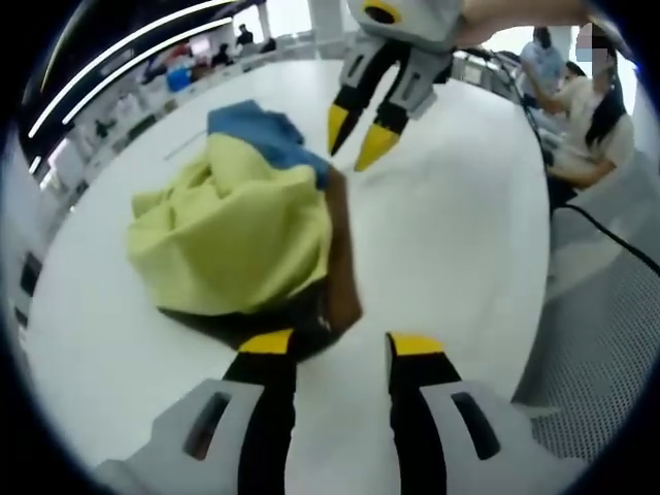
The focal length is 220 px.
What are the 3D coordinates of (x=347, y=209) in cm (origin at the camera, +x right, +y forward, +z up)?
(0.7, 18.3, 2.6)

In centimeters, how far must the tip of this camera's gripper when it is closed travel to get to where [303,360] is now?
3.0

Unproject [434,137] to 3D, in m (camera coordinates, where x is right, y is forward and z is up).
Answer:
(0.127, 0.248, 0.136)

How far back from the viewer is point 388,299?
0.451ft

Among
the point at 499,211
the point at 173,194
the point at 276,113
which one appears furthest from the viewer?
the point at 276,113

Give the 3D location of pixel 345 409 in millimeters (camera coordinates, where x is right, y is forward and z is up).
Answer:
(4, 99, -97)

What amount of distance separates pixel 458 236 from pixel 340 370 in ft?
0.436

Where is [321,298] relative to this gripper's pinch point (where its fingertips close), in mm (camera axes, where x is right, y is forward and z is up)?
(-9, 12, 14)

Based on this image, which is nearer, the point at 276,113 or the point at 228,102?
the point at 276,113

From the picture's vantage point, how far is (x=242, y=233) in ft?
0.368

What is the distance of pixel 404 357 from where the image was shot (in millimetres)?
81

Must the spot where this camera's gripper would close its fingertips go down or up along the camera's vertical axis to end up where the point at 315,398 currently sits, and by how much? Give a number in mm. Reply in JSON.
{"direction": "down", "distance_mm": 42}

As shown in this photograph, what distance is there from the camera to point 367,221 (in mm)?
175

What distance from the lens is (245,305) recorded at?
0.375ft

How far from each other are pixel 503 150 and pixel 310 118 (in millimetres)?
301

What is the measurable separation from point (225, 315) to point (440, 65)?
0.808ft

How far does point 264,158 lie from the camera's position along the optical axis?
18.1 centimetres

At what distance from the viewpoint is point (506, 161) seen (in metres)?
0.218

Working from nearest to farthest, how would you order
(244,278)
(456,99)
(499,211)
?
1. (244,278)
2. (499,211)
3. (456,99)

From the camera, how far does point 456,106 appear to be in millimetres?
324

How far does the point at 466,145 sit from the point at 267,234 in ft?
0.886

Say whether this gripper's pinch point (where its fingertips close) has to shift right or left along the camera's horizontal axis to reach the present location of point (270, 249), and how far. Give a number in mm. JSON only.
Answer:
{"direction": "left", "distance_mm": 38}

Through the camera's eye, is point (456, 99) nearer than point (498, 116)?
No

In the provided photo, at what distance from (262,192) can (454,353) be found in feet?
0.513

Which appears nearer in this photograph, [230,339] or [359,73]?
[230,339]

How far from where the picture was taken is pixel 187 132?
14.78 inches

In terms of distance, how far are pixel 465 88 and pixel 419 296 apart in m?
0.615
